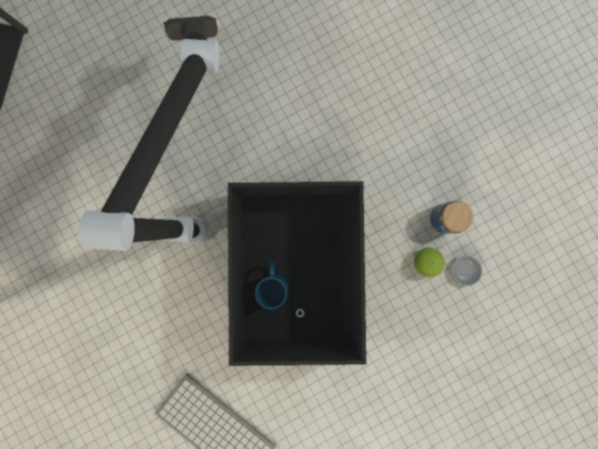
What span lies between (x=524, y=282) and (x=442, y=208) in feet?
1.06

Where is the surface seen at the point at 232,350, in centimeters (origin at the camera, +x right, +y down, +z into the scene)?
(-14.5, 27.4, 103.4)

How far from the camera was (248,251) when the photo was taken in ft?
4.13

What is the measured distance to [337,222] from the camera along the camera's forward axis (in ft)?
4.13

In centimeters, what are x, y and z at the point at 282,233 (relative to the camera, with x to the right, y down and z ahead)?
(-4.3, 2.4, 125.9)

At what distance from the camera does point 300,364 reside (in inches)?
40.64

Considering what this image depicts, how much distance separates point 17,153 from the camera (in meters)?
1.27

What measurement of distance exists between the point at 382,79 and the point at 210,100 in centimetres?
46.4

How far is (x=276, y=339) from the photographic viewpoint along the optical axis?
4.101 feet

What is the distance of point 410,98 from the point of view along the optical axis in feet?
4.17

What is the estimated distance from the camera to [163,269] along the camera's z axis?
1261 millimetres

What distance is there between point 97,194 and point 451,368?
1.04 meters

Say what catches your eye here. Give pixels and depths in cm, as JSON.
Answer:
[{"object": "mug", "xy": [271, 290], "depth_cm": 125.0}, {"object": "keyboard", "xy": [207, 419], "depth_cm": 123.1}]

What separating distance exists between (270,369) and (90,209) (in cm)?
64.0

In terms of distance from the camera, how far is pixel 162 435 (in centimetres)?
124.8
